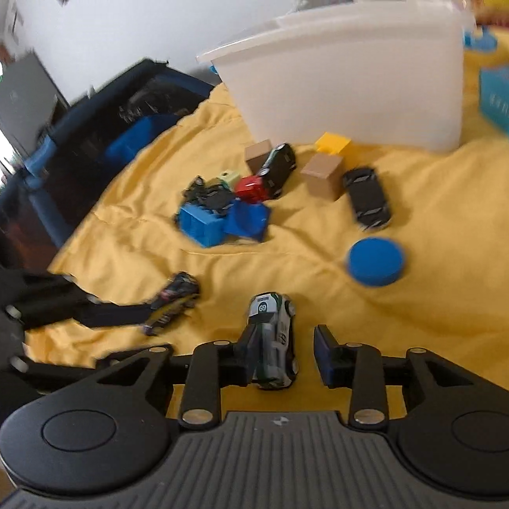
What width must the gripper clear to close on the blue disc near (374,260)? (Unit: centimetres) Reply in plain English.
Maybe 3.9 centimetres.
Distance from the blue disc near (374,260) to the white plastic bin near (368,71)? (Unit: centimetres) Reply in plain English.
Approximately 16.2 centimetres.
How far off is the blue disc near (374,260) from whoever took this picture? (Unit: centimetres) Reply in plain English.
19.1 centimetres.
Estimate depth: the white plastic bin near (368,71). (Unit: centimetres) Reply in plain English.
It's 20.3 centimetres away.
